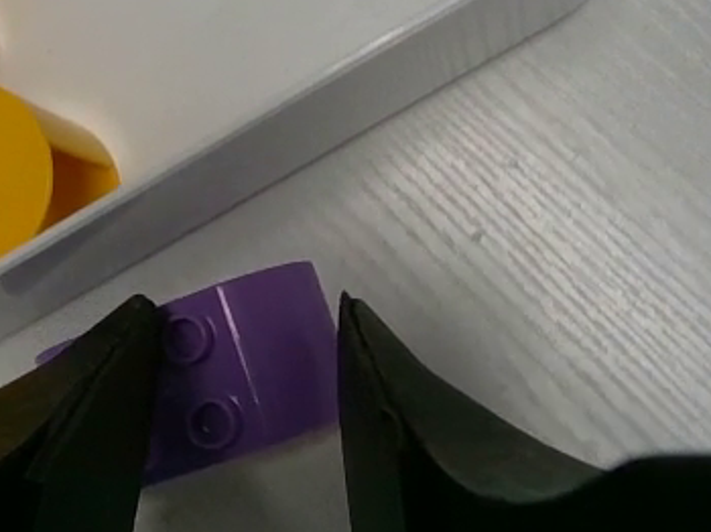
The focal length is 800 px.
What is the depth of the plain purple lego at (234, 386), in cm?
15.1
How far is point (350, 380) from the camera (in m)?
0.12
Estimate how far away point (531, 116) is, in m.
0.16
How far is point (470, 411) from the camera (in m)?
0.09
